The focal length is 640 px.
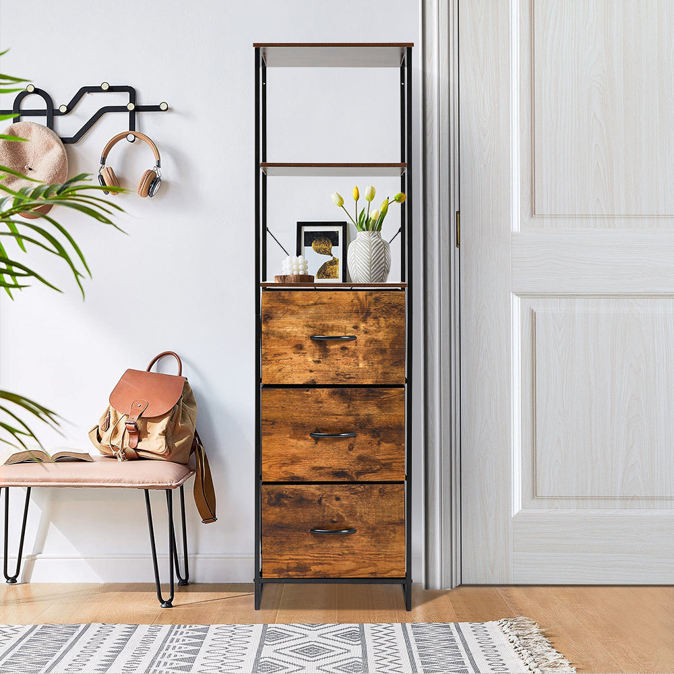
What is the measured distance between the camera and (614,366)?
6.77ft

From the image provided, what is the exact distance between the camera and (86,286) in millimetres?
2115

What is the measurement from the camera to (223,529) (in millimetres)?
2098

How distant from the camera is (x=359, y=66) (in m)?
2.00

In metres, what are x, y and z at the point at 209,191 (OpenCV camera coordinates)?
(-0.42, -0.48, 2.10)

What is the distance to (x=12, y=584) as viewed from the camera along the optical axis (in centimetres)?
204

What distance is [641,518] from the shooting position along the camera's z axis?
6.72 feet

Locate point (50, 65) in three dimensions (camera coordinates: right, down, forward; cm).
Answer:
(-94, -88, 208)

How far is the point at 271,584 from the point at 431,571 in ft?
1.70

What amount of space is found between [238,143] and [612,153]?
1.22 m

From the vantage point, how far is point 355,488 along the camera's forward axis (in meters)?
1.76

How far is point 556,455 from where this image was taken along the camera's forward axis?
2.06m

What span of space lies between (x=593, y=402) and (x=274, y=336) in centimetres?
106

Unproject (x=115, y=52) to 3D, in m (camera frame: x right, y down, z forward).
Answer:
(-0.72, -0.93, 2.08)

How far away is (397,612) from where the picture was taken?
5.96ft

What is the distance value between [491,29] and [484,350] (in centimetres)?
104

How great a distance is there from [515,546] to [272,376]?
987mm

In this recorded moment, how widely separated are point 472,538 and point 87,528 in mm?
1256
